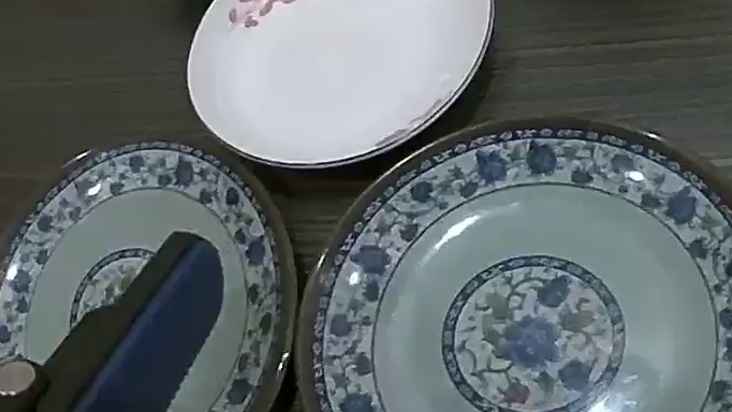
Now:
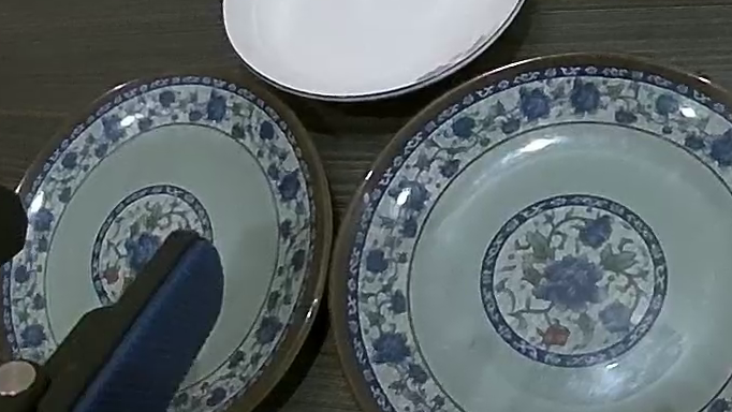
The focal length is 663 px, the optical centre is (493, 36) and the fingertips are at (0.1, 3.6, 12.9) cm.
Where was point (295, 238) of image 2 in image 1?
[262, 302]
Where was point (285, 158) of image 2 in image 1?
[251, 224]
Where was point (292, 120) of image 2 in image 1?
[256, 186]
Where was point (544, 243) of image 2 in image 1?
[503, 303]
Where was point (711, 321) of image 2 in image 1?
[669, 376]
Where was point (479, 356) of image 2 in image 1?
out of view
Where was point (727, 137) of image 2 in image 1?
[682, 195]
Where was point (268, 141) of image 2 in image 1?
[234, 206]
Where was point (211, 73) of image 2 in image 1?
[178, 138]
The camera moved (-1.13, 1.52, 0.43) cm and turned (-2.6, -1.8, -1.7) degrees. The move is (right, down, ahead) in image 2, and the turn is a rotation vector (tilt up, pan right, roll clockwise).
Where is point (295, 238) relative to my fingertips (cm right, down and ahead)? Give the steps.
Match in image 1: (262, 302)
Lens distortion: too large to triangulate
Depth by eye ≈ 25.9 cm
Right of the camera ≈ -8.2 cm
Down from the camera ≈ 8.5 cm
Offset = (right, down, depth) − fingertips = (-8.2, 8.5, 25.9) − (0.1, 3.6, 12.9) = (-8.3, 4.9, 13.0) cm
Between the fingers? no
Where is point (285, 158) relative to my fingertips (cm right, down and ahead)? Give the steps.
Match in image 1: (251, 224)
Lens distortion: too large to triangulate
Depth by eye ≈ 28.3 cm
Right of the camera ≈ -9.3 cm
Down from the camera ≈ 5.5 cm
Offset = (right, down, depth) − fingertips = (-9.3, 5.5, 28.3) − (0.1, 3.6, 12.9) = (-9.4, 1.9, 15.4) cm
Between the fingers? no
